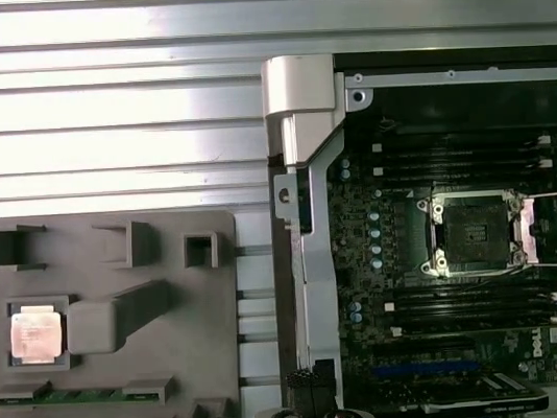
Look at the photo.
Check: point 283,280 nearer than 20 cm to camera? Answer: no
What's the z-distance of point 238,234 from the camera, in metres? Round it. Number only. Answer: 0.38
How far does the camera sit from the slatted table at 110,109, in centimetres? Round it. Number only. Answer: 39
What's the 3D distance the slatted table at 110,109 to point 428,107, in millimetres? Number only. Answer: 280
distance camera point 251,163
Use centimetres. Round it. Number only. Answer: 39
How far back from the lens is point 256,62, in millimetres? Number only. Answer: 393
